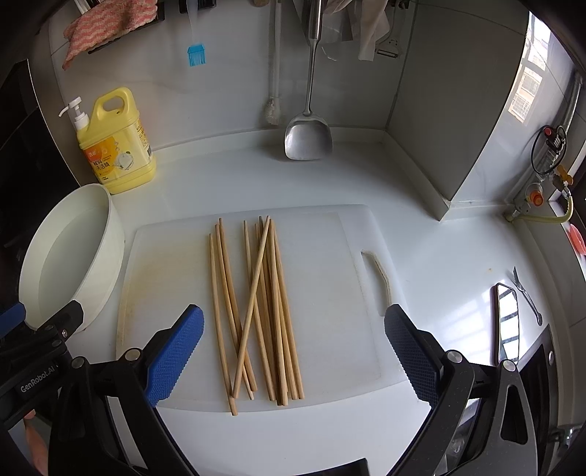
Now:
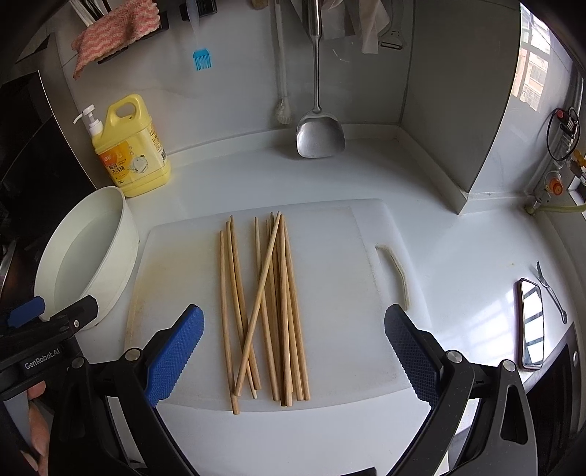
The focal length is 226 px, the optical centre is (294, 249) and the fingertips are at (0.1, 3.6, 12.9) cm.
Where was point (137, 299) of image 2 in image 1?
[127, 302]
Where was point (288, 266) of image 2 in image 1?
[278, 271]
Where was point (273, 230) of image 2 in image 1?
[262, 234]
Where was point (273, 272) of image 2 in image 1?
[264, 276]
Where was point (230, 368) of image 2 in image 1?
[226, 371]
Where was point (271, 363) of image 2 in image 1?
[266, 365]
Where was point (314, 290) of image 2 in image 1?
[304, 294]
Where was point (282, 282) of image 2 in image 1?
[274, 287]
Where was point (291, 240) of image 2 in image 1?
[280, 244]
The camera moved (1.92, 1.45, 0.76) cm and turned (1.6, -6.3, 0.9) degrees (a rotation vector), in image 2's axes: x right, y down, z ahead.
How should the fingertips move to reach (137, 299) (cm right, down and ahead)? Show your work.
Match in image 1: (127, 302)
Lens distortion: too large to triangulate
Depth by eye ≈ 26.1 cm
Right of the camera ≈ -22.6 cm
Down from the camera ≈ 7.2 cm
Offset = (right, down, depth) - fingertips = (-22.6, 7.2, 26.1) - (0.1, 3.6, 12.9) = (-22.7, 3.6, 13.2) cm
Would the fingertips close on that exact spot? no
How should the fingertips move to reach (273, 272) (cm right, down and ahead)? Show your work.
Match in image 1: (264, 276)
Lens distortion: small
Without the rotation = (264, 276) rotated by (-1.6, 6.3, -0.9) degrees = (289, 282)
Disparity in x = 289 - 273 = 16 px
Pixels from centre = 289 - 294 = -5 px
Depth = (focal length * move right - pixels from centre * move ahead) / disparity = (226 * 1.92 - (-5) * 0.76) / 16 = (433.92 - (-3.8)) / 16 = 437.72 / 16 = 27.4 cm
Right of the camera = (x - centre x) * depth / focal length = (273 - 294) * 27.4 / 226 = -2.5 cm
Down from the camera = (y - centre y) * depth / focal length = (272 - 249) * 27.4 / 226 = 2.8 cm
Offset = (right, down, depth) - fingertips = (-2.5, 2.8, 27.4) - (0.1, 3.6, 12.9) = (-2.6, -0.8, 14.5) cm
Would the fingertips close on that exact spot? no
